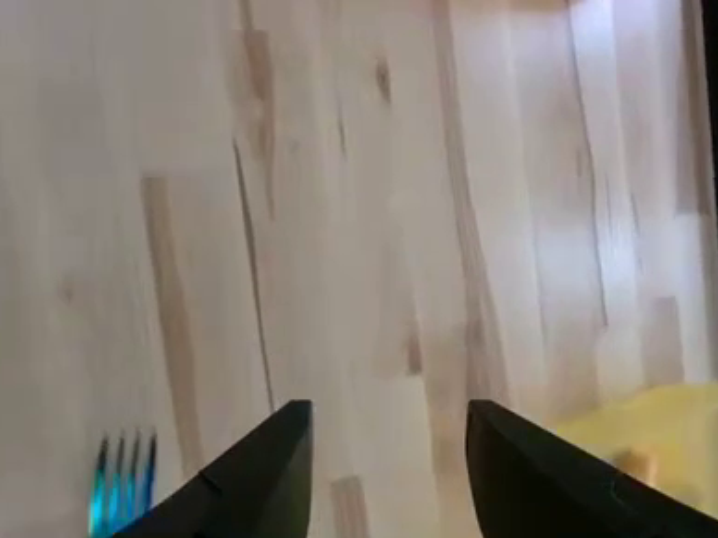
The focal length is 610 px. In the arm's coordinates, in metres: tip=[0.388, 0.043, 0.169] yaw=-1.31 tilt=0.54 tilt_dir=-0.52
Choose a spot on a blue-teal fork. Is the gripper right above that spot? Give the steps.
Blue-teal fork: pixel (124, 472)
Spot straight below the gripper: (216, 377)
Error right in the image ≈ -0.039 m
Error up in the image ≈ -0.039 m
Image right, in the arm's axes = (cos(yaw), sin(yaw)) = (cos(-1.31), sin(-1.31)) = (0.258, -0.966)
Image up, in the arm's axes = (-sin(yaw), cos(yaw)) = (0.966, 0.258)
Move = error right × image right + error up × image up = -0.039 × (0.258, -0.966) + (-0.039) × (0.966, 0.258) = (-0.048, 0.028) m
New position = tip + move = (0.388, 0.043) + (-0.048, 0.028) = (0.340, 0.071) m
Length of the move = √((-0.048)² + 0.028²) = 0.056 m
Lined up (within 0.02 m)? 0.056 ≥ 0.02, so no
